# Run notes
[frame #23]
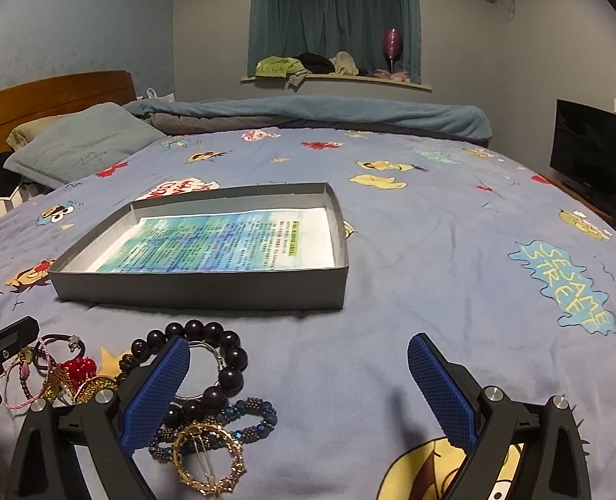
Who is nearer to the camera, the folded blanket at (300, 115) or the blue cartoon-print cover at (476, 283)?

The blue cartoon-print cover.

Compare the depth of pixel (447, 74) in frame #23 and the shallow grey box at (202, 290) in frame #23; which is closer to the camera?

The shallow grey box at (202, 290) in frame #23.

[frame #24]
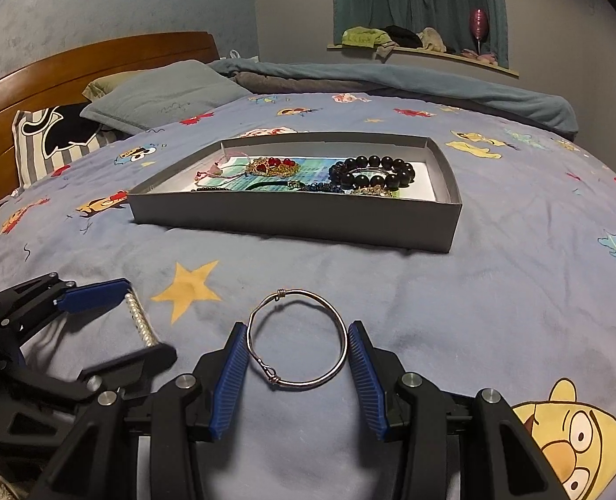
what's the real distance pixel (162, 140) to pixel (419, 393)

69.1 cm.

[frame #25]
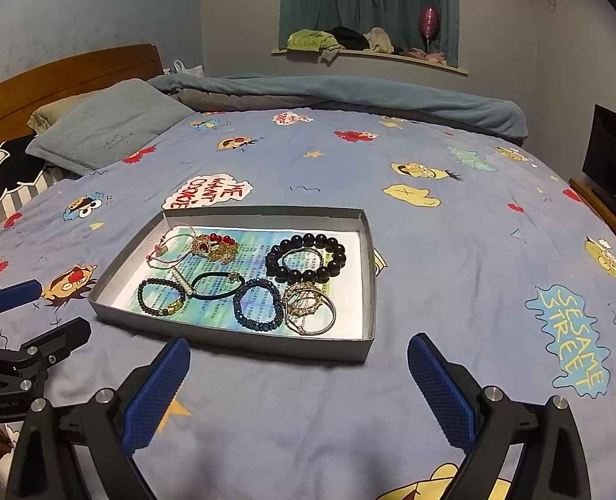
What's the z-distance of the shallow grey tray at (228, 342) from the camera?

20.9 cm.

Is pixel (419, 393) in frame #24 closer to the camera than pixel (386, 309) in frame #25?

Yes.

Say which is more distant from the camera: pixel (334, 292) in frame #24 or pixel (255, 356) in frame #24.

Pixel (334, 292) in frame #24.

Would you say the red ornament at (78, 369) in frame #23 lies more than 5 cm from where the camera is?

Yes.

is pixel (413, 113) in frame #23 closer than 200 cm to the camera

Yes.

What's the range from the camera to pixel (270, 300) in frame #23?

18.4 cm.

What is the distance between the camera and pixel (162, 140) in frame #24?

55.4 cm.

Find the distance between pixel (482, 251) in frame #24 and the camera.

15.9 cm.

